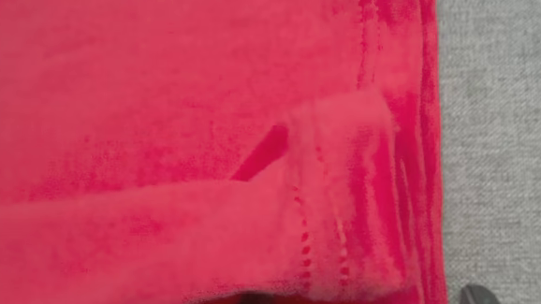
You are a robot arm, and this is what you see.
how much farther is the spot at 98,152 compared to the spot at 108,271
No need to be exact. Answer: ~4 cm.
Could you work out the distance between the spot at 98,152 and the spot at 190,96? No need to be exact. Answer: ~3 cm.
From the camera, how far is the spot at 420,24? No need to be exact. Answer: ~12 cm.
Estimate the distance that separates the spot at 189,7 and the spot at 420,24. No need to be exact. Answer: ~7 cm.
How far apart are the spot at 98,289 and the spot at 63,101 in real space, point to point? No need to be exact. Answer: ~7 cm.
